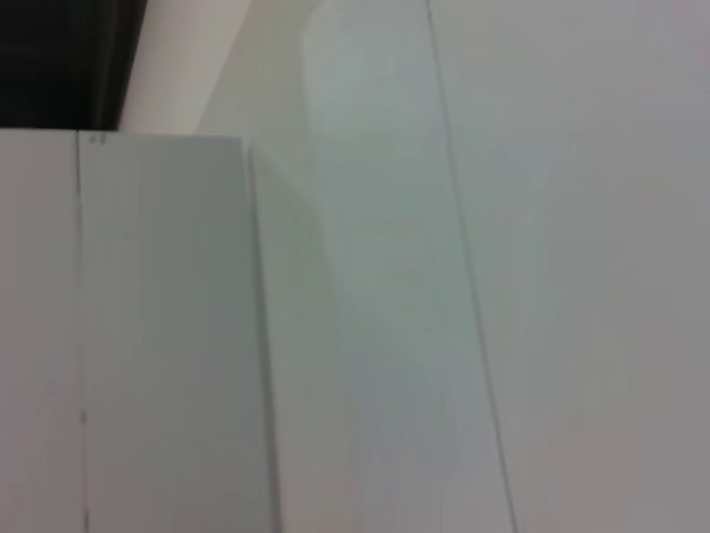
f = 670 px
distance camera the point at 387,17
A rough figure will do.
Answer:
Around 85 cm.
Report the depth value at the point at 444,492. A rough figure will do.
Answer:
Around 75 cm.
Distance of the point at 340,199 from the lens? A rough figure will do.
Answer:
Around 96 cm.
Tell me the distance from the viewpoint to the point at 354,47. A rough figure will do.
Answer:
Around 92 cm.
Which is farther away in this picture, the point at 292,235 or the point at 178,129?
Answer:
The point at 178,129.
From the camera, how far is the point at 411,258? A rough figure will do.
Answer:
Around 80 cm.
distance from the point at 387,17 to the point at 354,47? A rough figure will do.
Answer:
Around 9 cm.
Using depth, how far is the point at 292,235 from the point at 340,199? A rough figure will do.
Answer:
Around 28 cm.
